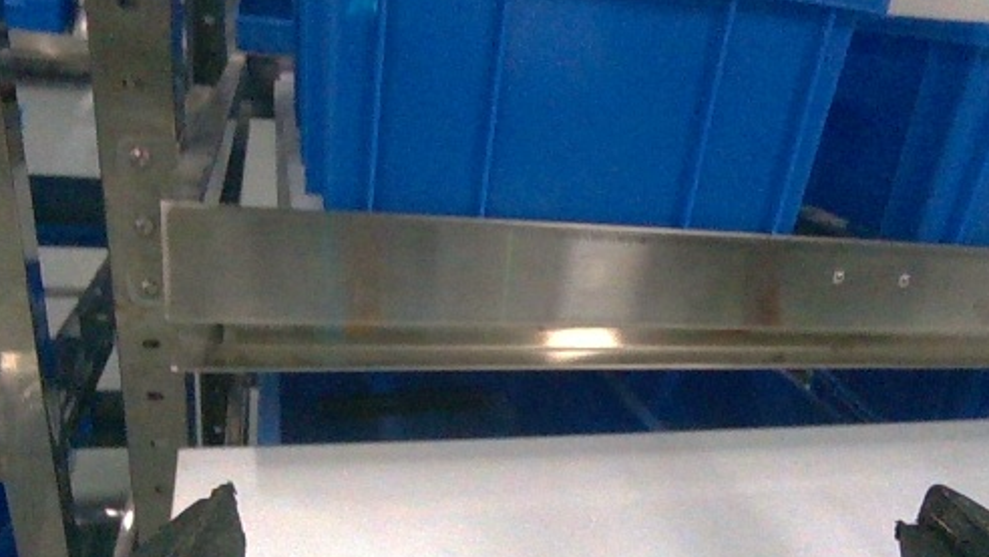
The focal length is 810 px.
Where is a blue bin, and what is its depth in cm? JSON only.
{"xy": [493, 71], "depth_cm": 45.2}
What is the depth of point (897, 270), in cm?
57.4
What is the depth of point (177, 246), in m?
0.442
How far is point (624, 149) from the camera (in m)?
0.493
